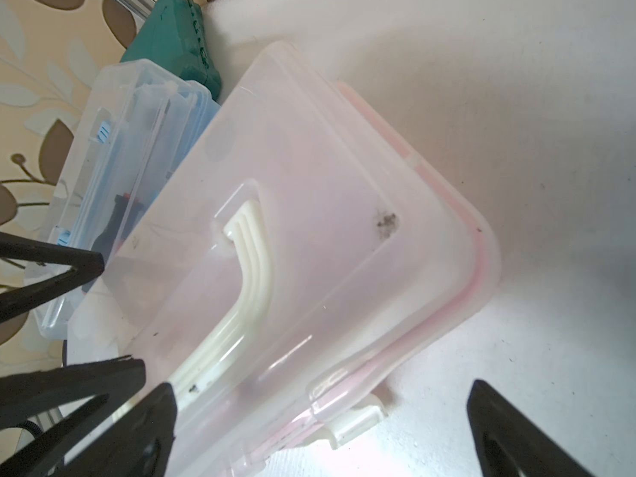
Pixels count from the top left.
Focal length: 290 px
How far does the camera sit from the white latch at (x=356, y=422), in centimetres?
Roughly 20.3 cm.

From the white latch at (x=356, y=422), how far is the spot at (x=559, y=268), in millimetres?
Roughly 155 mm.

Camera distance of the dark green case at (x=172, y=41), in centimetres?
Roughly 40.9 cm.

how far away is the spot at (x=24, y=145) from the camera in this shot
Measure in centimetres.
Roughly 48.7 cm.

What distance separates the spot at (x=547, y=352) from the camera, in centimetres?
Roughly 16.1 cm.

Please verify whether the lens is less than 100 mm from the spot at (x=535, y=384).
No.

